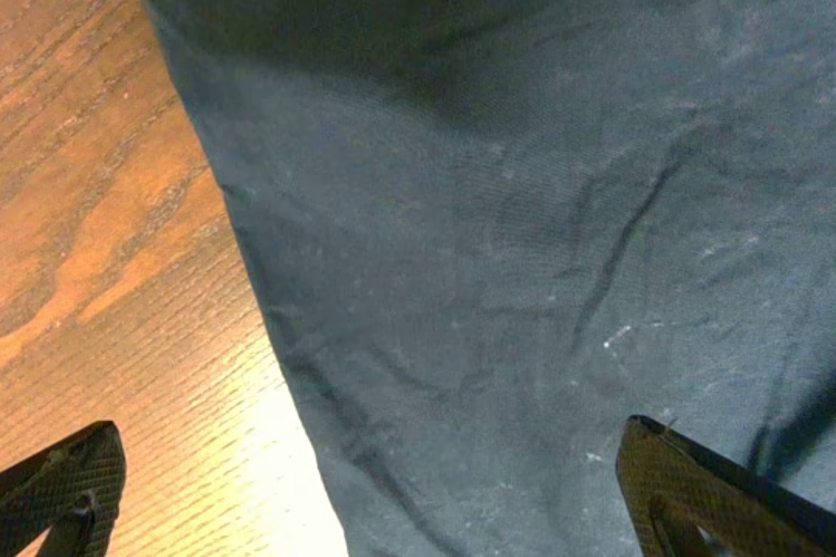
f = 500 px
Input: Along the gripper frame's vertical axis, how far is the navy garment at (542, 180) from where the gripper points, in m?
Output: Move the gripper 0.030 meters up.
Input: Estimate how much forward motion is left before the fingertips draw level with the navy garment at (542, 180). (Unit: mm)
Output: About 96 millimeters along the axis.
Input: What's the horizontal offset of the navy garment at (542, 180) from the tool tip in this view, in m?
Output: 0.059 meters to the right or so.
